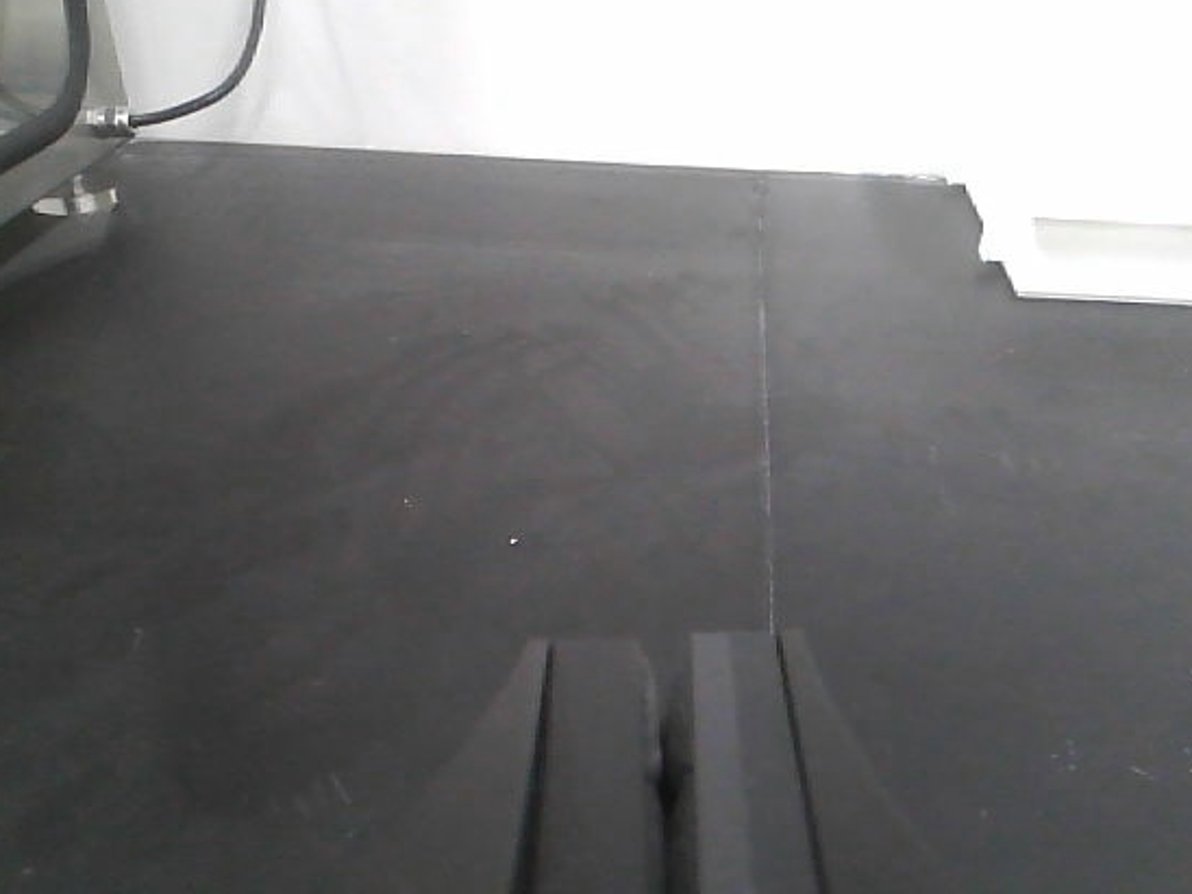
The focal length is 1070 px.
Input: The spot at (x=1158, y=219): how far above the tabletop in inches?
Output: It's 2.1 inches up.
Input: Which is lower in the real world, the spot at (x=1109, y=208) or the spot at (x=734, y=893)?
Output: It's the spot at (x=1109, y=208).
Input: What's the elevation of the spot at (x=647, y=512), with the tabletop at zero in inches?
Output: It's 0.0 inches up.
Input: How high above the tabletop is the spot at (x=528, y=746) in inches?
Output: Its height is 6.6 inches.
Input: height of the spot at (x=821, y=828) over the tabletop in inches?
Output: Its height is 6.7 inches.
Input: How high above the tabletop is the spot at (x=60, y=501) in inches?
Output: It's 0.0 inches up.
